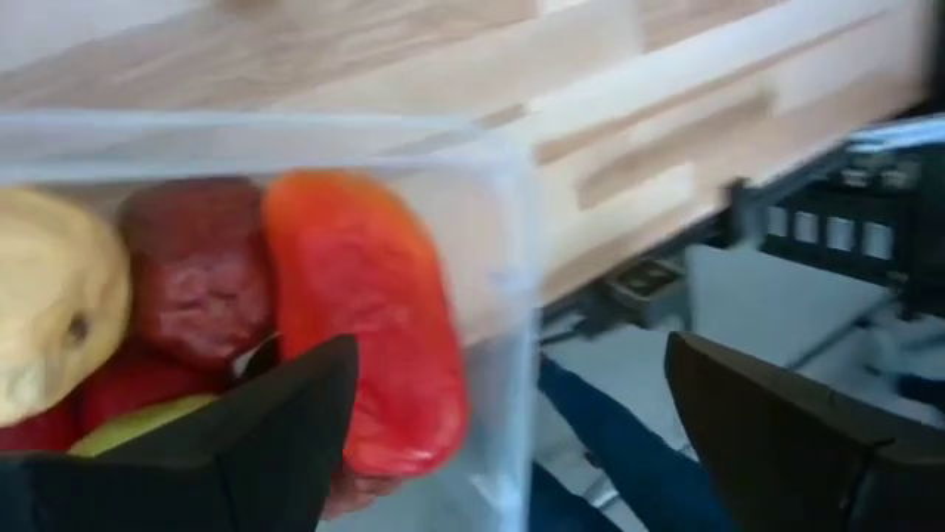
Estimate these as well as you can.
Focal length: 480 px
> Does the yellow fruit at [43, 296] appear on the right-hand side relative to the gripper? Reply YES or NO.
NO
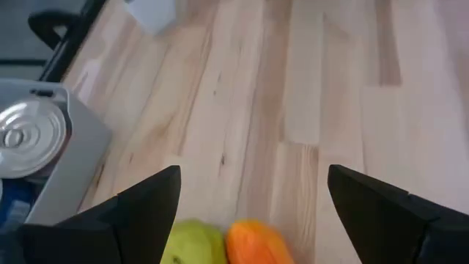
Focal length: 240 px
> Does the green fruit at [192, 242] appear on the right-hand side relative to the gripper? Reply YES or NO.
NO
